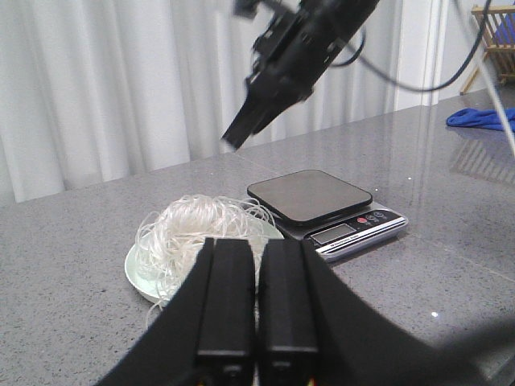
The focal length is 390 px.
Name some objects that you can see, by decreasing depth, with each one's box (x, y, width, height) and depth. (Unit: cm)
- blue cloth: [447, 108, 68, 24]; 97.9 cm
- white curtain: [0, 0, 402, 206]; 69.8 cm
- digital kitchen scale: [247, 170, 161, 92]; 50.7 cm
- white string bundle: [135, 195, 139, 108]; 41.6 cm
- pale green plate: [125, 221, 158, 82]; 41.6 cm

